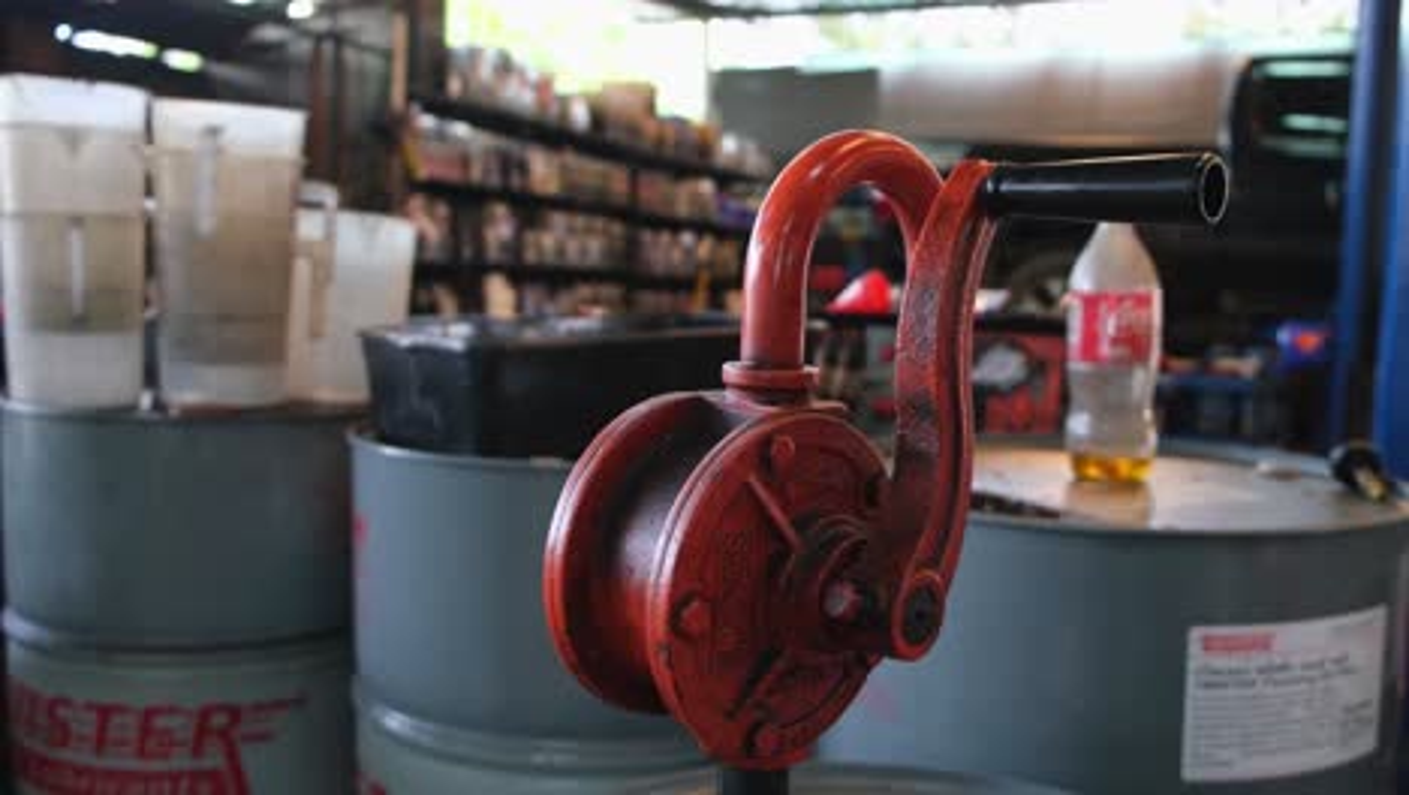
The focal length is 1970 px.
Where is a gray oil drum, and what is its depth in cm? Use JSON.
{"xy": [468, 597], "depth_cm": 207.5}
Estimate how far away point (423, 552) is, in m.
2.099
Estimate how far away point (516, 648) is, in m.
2.072
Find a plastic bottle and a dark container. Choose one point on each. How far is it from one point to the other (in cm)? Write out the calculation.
Plastic bottle: at (1112, 356), depth ≈ 212.7 cm
Dark container: at (531, 377), depth ≈ 208.1 cm
Gap across the image ≈ 62.5 cm
Depth gap = 212.7 − 208.1 = 4.6 cm
Distance = √(gap across the image² + depth gap²) = √(62.5² + 4.6²) = 62.7 cm
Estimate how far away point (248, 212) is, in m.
2.506
